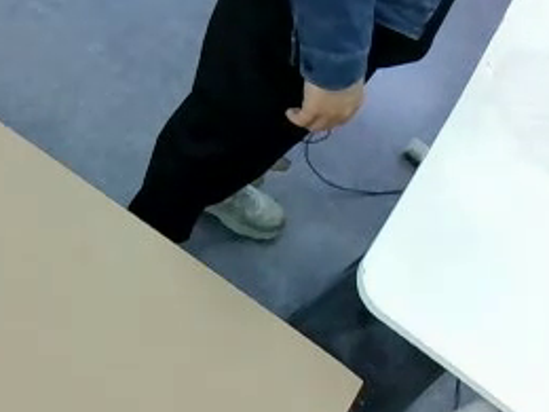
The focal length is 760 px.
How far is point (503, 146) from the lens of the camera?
1.072m

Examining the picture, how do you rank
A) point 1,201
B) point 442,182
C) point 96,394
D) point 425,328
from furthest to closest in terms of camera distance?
point 442,182 → point 425,328 → point 1,201 → point 96,394

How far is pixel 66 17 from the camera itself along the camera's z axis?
2087mm

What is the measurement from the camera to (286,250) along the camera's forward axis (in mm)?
1942

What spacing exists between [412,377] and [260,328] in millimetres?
821

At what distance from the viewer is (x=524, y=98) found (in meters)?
1.146

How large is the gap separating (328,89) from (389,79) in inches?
60.33

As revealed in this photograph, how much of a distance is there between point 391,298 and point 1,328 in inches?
17.32

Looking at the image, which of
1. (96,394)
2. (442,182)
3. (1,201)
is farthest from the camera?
(442,182)

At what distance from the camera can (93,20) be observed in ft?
6.922

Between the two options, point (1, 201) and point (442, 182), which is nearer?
point (1, 201)

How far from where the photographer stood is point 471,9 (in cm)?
271.0

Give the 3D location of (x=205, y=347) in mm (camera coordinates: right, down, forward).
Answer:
(-69, 144, 767)

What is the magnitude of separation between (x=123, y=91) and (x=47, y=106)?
0.212 metres

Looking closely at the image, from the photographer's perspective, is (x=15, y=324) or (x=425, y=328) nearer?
(x=15, y=324)

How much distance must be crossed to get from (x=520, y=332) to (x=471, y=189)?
0.203 metres

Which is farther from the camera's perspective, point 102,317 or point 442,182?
point 442,182

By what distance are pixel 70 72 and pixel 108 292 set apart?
136.1cm

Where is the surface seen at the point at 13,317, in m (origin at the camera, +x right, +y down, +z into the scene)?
(-0.256, 0.109, 0.715)

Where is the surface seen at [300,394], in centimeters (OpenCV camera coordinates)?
(3.0, 19.3, 77.6)

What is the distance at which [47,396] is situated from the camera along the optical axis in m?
0.687

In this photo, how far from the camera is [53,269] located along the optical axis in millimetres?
754

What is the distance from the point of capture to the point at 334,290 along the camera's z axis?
63.18 inches
